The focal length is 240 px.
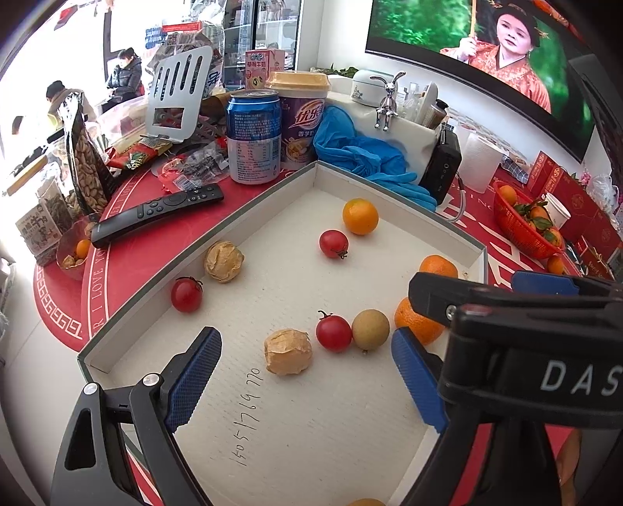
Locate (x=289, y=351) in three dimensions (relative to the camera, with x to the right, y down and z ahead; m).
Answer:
(-0.009, 0.047, 0.126)

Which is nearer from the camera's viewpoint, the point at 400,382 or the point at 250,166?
the point at 400,382

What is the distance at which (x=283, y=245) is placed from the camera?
0.209 metres

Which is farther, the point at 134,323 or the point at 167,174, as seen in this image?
the point at 167,174

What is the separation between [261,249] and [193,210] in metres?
0.102

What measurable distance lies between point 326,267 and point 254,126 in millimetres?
164

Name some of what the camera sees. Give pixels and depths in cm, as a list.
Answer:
- orange (417, 321): 14.0 cm
- tomato (333, 333): 14.1 cm
- husked berry (288, 351): 12.6 cm
- tray (203, 257): 16.9 cm

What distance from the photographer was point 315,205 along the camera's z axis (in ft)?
0.821

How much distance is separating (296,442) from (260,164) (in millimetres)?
261

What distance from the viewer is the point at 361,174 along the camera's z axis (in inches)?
10.68

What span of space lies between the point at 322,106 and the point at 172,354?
303 mm

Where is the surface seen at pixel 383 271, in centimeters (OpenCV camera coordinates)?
(6.8, 0.5, 20.0)

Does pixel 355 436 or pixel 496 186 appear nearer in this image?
pixel 355 436

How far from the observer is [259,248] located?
204mm

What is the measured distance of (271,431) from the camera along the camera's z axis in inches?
4.48

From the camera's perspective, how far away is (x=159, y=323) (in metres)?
0.149

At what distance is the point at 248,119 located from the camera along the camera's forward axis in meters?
0.207

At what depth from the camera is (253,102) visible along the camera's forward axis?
199 millimetres
